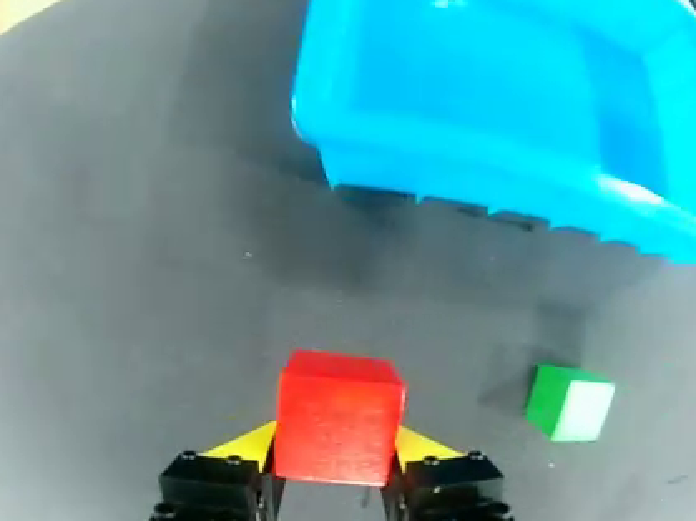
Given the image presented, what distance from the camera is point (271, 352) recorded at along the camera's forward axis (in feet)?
0.480

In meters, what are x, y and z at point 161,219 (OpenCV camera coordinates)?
(-0.088, -0.021, 0.150)

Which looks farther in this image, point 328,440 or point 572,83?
point 572,83

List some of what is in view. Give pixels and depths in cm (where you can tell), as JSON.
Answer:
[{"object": "blue box", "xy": [449, 171]}, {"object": "red cube", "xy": [339, 415], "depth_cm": 8.0}]

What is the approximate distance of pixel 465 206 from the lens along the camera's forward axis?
0.486 ft

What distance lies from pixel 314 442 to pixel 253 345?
0.248ft

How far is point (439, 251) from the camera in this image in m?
0.148

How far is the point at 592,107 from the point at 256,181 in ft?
0.615

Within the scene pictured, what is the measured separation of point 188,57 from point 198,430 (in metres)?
0.197

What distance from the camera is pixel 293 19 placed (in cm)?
15.7

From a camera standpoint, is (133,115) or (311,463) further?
(133,115)

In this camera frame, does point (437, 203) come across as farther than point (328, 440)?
Yes

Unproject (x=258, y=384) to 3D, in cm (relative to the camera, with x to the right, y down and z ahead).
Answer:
(-4.0, 5.5, 14.5)

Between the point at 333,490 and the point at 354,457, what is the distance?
0.285ft

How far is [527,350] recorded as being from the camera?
0.146m

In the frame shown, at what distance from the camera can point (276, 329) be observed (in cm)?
14.7

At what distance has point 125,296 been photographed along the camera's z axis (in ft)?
0.484

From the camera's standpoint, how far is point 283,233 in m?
0.149
